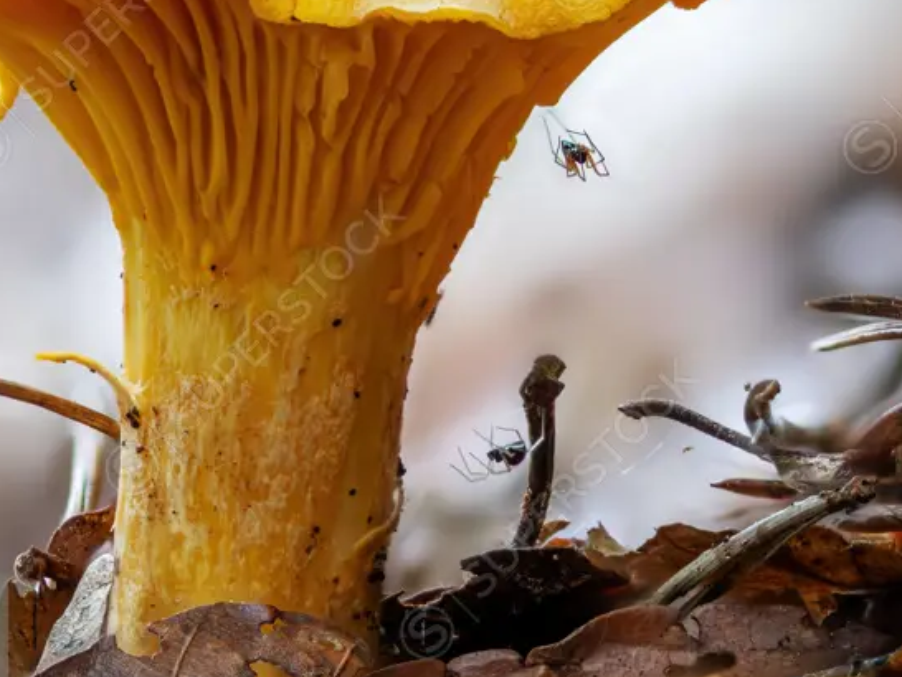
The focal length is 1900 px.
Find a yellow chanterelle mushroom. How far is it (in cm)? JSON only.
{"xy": [250, 91], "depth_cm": 7.7}
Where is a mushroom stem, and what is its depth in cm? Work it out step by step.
Position in the image: (261, 428)
Edge pixels: (146, 648), (374, 205)
Span in pixels = sqrt((374 - 146)^2 + (648 - 205)^2) = 498 px
Actual span ≈ 2.2 cm
Depth = focal length * actual span / span in pixels = 1900 * 2.2 / 498 = 8.4 cm
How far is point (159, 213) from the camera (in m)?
0.083
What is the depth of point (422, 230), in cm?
8.3
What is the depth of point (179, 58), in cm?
7.8
